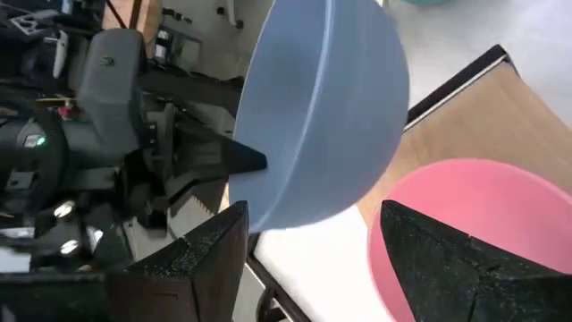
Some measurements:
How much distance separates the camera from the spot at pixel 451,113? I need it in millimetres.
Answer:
roughly 278mm
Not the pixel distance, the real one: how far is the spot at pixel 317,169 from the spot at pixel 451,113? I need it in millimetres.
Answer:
roughly 219mm
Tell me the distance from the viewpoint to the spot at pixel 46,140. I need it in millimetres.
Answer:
roughly 157mm
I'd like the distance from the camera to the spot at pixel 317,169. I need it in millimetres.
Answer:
roughly 123mm
